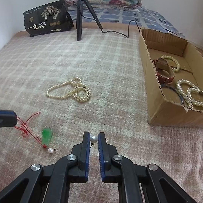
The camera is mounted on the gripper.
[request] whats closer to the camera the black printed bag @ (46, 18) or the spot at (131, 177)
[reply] spot at (131, 177)
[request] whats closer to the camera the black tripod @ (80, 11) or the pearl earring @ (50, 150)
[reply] pearl earring
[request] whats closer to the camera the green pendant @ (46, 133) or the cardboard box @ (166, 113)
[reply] cardboard box
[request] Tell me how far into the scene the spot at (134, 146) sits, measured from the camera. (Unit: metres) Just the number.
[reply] 0.152
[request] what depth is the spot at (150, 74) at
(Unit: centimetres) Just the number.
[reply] 17.0
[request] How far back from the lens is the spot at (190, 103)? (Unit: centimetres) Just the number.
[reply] 17.1
